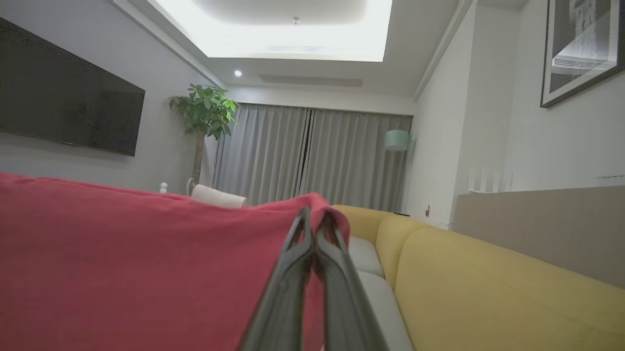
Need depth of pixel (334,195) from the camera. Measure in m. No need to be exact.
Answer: 3.5 m
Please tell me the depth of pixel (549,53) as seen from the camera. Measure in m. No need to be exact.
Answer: 1.1 m
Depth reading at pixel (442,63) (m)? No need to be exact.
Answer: 2.2 m
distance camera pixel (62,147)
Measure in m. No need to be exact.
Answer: 1.8 m
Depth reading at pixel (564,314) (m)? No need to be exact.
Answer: 0.3 m
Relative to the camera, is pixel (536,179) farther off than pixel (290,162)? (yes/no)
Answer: No
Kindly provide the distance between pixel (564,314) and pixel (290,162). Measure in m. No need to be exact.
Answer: 3.5 m
